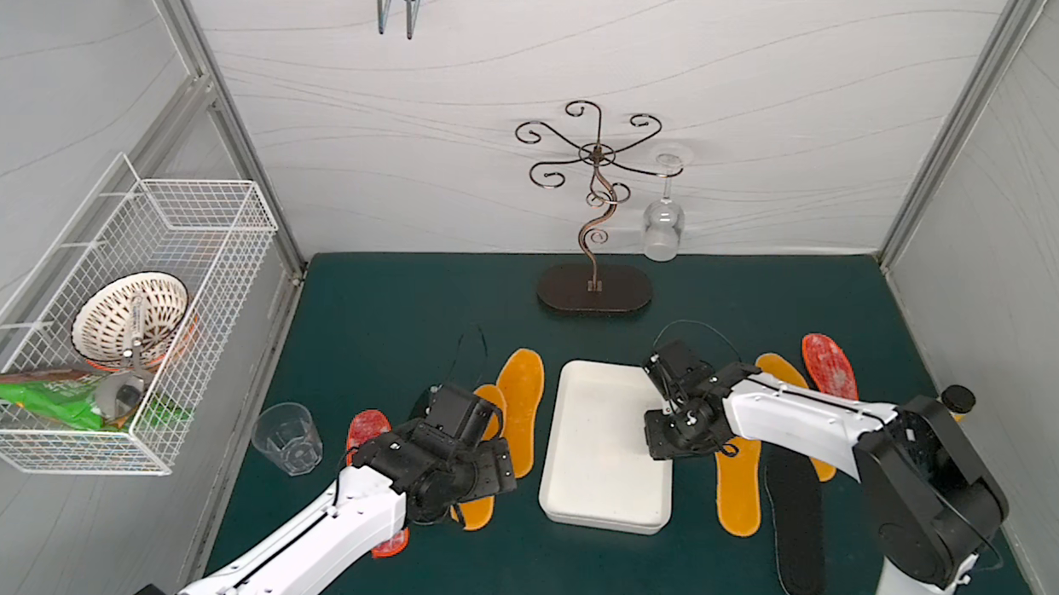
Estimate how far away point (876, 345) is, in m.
1.109
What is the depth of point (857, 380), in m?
1.056
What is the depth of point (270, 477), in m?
0.937
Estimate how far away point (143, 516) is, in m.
0.824
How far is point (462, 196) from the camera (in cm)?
115.6
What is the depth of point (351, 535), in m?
0.512
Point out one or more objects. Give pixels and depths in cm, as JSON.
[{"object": "hanging wine glass", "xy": [664, 220], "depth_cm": 99.0}, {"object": "white plastic strainer", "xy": [100, 331], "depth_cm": 66.6}, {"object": "clear plastic cup", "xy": [266, 425], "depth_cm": 94.5}, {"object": "brown metal glass rack", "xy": [564, 289], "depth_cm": 118.3}, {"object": "white wire basket", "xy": [107, 354], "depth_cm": 65.6}, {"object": "green plastic item", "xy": [63, 395], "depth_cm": 56.6}]
